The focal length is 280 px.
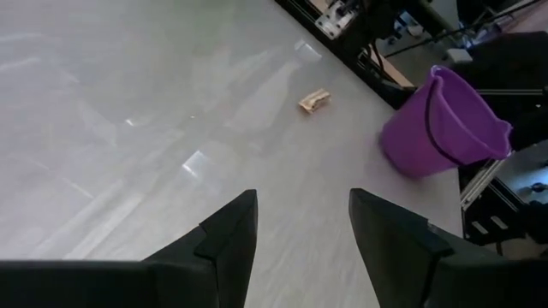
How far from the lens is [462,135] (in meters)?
0.37

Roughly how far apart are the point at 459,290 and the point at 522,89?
0.66 m

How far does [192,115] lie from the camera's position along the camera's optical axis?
316 mm

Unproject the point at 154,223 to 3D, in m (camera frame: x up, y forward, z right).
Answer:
(-0.058, 0.241, -0.106)

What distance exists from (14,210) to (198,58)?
251 millimetres

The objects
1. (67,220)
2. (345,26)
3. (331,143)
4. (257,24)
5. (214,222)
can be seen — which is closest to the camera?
(214,222)

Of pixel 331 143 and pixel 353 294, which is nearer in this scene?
pixel 353 294

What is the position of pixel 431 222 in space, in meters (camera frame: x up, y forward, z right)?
(-0.107, 0.452, 0.255)

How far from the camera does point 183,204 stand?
0.26 meters

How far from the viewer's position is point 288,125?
1.276 feet

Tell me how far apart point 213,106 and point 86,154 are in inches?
5.70

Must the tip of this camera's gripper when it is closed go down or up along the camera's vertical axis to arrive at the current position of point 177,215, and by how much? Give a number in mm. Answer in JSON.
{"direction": "down", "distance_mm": 34}

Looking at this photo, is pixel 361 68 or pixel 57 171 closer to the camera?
pixel 57 171

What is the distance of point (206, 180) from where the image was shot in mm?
285

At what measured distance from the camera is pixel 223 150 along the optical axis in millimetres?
314

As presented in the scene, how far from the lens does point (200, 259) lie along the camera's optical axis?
2.23 inches

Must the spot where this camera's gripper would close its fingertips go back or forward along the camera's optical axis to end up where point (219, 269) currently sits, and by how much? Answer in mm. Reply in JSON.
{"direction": "back", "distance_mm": 47}

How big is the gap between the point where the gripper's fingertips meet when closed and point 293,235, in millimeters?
208

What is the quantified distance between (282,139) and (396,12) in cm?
33.8

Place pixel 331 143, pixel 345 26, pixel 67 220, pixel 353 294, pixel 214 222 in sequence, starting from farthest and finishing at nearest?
pixel 345 26
pixel 331 143
pixel 353 294
pixel 67 220
pixel 214 222

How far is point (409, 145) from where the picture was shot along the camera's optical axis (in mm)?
429

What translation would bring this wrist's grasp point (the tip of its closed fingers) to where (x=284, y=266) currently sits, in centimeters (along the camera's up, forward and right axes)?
(-9.3, 17.4, -0.1)

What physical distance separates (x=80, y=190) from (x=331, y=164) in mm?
294

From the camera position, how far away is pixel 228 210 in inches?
3.32

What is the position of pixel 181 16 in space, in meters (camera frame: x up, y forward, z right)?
(0.197, 0.386, -0.132)

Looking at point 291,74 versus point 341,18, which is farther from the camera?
point 341,18

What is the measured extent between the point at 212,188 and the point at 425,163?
0.33 m
